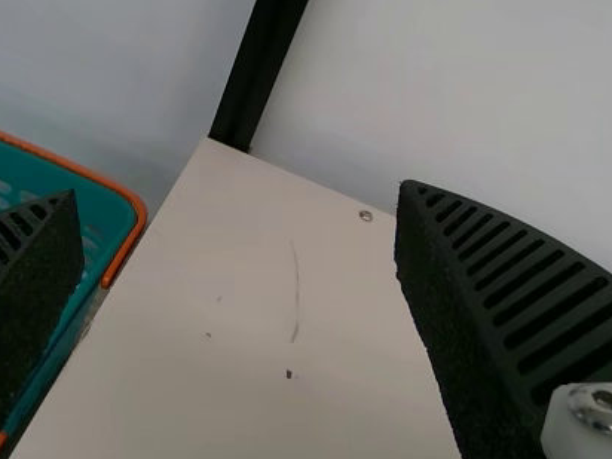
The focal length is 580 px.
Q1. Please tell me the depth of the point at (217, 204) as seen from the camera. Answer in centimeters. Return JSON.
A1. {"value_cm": 47.1}

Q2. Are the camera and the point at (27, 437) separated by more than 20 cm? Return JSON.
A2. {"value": true}

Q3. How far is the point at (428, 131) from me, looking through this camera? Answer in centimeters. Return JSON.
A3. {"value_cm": 55.9}

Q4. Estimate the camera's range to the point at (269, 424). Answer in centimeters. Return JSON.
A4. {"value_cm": 35.5}

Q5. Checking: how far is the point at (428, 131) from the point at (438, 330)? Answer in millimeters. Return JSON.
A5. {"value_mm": 477}

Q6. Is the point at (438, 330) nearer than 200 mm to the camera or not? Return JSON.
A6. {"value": true}

